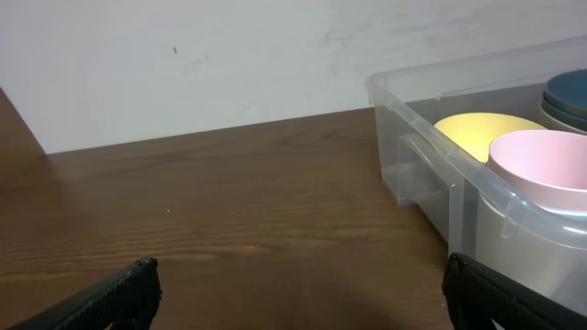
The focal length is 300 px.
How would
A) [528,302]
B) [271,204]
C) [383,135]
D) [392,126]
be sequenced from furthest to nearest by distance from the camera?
[271,204] > [383,135] > [392,126] > [528,302]

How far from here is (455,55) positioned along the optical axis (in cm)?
54.9

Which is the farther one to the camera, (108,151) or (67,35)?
(108,151)

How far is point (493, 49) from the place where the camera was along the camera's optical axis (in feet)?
1.789

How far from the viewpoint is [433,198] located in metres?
0.307

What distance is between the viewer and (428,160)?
24.8 centimetres

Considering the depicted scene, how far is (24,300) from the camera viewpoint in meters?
0.318

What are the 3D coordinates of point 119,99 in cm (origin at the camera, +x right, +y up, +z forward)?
(-35.1, 13.3, 59.1)

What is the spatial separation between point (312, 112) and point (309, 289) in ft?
1.309

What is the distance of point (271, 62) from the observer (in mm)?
554

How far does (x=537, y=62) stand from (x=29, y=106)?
871 millimetres

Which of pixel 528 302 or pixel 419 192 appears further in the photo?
pixel 419 192

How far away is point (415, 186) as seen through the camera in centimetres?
33.7

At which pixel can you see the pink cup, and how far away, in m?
[541, 165], 0.200 m

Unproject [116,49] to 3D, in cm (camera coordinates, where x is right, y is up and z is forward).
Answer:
(-32.8, 21.4, 54.0)

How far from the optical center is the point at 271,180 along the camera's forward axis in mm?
442

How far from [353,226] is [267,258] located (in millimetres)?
102

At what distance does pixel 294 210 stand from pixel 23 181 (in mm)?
552
